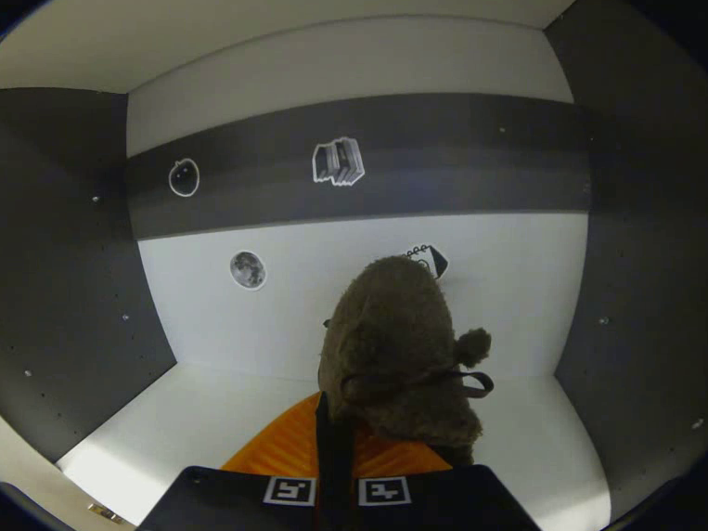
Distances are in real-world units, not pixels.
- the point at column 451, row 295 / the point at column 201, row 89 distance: 13.7 inches
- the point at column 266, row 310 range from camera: 11.5 inches
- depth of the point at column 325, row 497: 2.3 inches
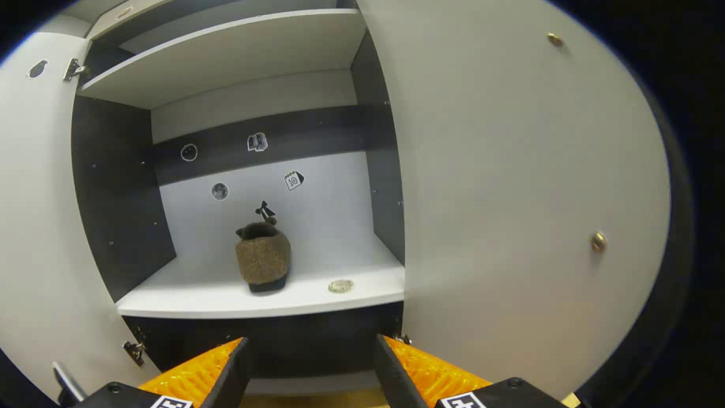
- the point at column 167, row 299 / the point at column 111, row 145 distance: 13.7 inches
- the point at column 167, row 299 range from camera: 10.6 inches
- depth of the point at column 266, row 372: 12.5 inches
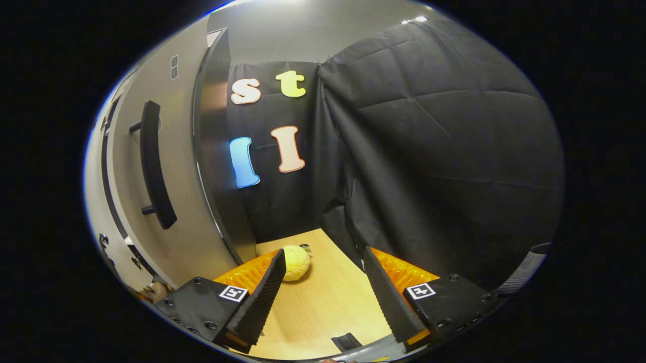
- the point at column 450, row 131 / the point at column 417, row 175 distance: 9.7 inches
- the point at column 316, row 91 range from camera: 37.1 inches
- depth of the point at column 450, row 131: 15.2 inches
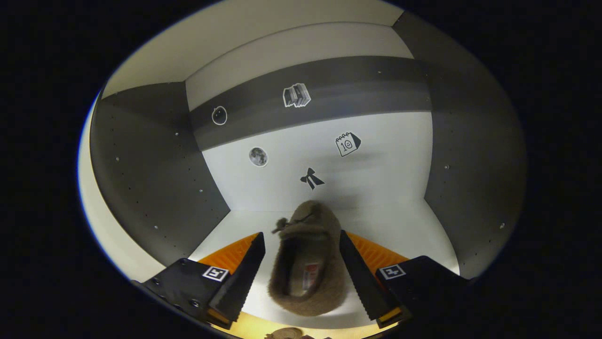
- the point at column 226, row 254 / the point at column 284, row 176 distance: 8.2 inches
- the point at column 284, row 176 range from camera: 11.4 inches
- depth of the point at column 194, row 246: 9.1 inches
